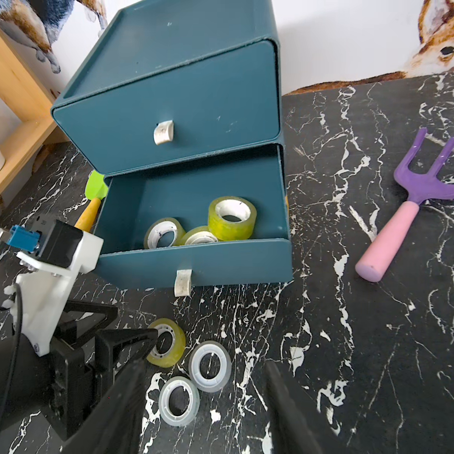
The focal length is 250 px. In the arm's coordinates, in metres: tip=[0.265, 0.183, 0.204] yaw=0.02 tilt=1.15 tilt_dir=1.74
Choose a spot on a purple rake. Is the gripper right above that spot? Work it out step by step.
Purple rake: at (425, 188)
Spot straight below the gripper: (271, 417)
Error right in the image ≈ 0.213 m
Error up in the image ≈ 0.206 m
Image right, in the arm's axes = (cos(yaw), sin(yaw)) = (cos(0.02), sin(0.02)) = (1.000, 0.020)
Image up, in the arm's axes = (-sin(yaw), cos(yaw)) = (-0.020, 1.000)
Move = error right · image right + error up · image up = 0.213 · (1.000, 0.020) + 0.206 · (-0.020, 1.000) = (0.209, 0.210) m
New position = tip + move = (0.265, 0.183) + (0.209, 0.210) = (0.474, 0.393) m
Distance to move = √(0.209² + 0.210²) = 0.296 m
Lined up (within 0.02 m)? 0.296 ≥ 0.02, so no
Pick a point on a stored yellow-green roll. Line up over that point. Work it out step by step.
Stored yellow-green roll: at (228, 230)
Spot straight below the gripper: (271, 417)
Error right in the image ≈ -0.007 m
Error up in the image ≈ 0.126 m
Image right, in the arm's axes = (cos(yaw), sin(yaw)) = (cos(0.02), sin(0.02)) = (1.000, 0.020)
Image up, in the arm's axes = (-sin(yaw), cos(yaw)) = (-0.020, 1.000)
Move = error right · image right + error up · image up = -0.007 · (1.000, 0.020) + 0.126 · (-0.020, 1.000) = (-0.010, 0.126) m
New position = tip + move = (0.265, 0.183) + (-0.010, 0.126) = (0.255, 0.309) m
Distance to move = √((-0.010)² + 0.126²) = 0.126 m
Lined up before moving (within 0.02 m)? 0.126 ≥ 0.02, so no
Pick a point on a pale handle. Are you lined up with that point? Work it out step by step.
Pale handle: at (374, 262)
Spot straight below the gripper: (271, 417)
Error right in the image ≈ 0.126 m
Error up in the image ≈ 0.119 m
Image right, in the arm's axes = (cos(yaw), sin(yaw)) = (cos(0.02), sin(0.02)) = (1.000, 0.020)
Image up, in the arm's axes = (-sin(yaw), cos(yaw)) = (-0.020, 1.000)
Move = error right · image right + error up · image up = 0.126 · (1.000, 0.020) + 0.119 · (-0.020, 1.000) = (0.124, 0.122) m
New position = tip + move = (0.265, 0.183) + (0.124, 0.122) = (0.389, 0.305) m
Distance to move = √(0.124² + 0.122²) = 0.174 m
Lined up (within 0.02 m)? 0.174 ≥ 0.02, so no
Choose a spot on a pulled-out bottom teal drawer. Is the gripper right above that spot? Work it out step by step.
Pulled-out bottom teal drawer: at (172, 191)
Spot straight below the gripper: (271, 417)
Error right in the image ≈ -0.079 m
Error up in the image ≈ 0.214 m
Image right, in the arm's axes = (cos(yaw), sin(yaw)) = (cos(0.02), sin(0.02)) = (1.000, 0.020)
Image up, in the arm's axes = (-sin(yaw), cos(yaw)) = (-0.020, 1.000)
Move = error right · image right + error up · image up = -0.079 · (1.000, 0.020) + 0.214 · (-0.020, 1.000) = (-0.083, 0.212) m
New position = tip + move = (0.265, 0.183) + (-0.083, 0.212) = (0.182, 0.395) m
Distance to move = √((-0.083)² + 0.212²) = 0.228 m
Lined up (within 0.02 m)? 0.228 ≥ 0.02, so no
